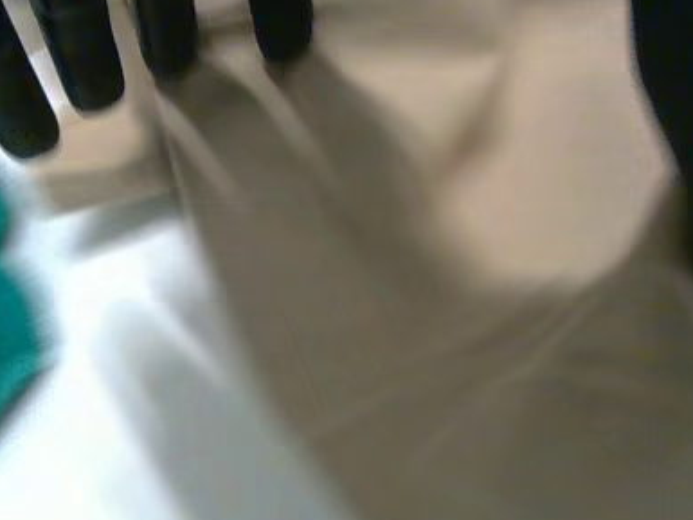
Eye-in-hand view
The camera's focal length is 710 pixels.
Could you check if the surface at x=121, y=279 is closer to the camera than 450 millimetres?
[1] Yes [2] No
1
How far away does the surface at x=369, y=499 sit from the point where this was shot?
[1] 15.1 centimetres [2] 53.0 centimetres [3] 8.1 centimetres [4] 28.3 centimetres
1
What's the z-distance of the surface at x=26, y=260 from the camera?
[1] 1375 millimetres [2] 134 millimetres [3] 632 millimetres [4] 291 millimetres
4
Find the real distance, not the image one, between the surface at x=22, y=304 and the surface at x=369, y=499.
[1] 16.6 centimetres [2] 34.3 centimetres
1
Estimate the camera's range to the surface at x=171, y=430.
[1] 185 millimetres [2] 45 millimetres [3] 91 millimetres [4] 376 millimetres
1
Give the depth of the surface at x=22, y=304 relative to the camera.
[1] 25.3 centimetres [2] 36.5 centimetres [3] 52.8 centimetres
1
